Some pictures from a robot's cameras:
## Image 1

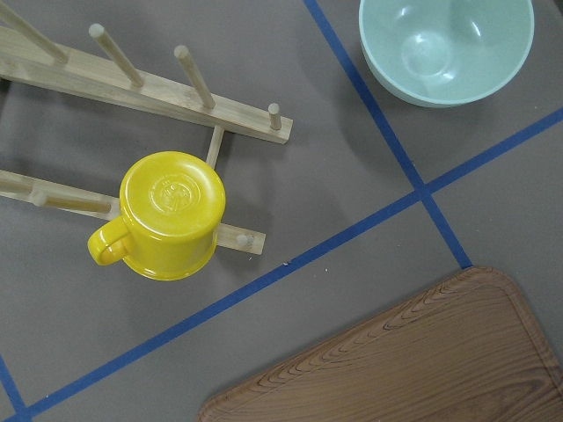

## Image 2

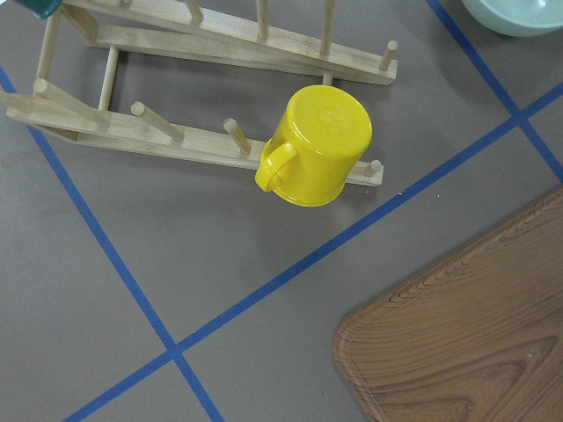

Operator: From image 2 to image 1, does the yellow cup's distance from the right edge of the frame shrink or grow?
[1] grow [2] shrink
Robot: 1
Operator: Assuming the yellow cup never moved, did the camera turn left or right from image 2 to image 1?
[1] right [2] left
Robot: 1
